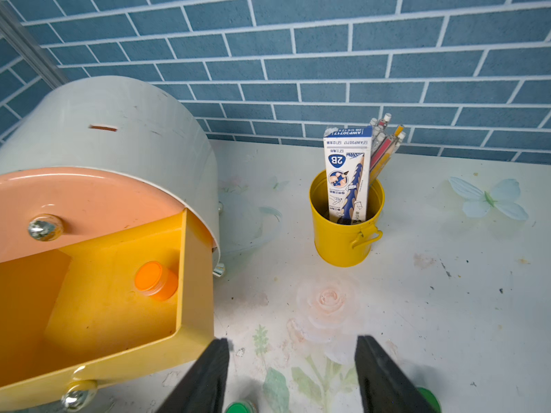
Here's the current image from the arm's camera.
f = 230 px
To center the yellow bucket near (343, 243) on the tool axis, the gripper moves 8 centimetres to the right and 8 centimetres down.
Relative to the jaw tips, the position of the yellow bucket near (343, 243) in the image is higher.
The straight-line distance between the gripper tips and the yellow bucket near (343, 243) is 23 centimetres.
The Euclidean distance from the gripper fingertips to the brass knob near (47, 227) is 24 centimetres.
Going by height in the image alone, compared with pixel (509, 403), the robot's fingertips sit higher.
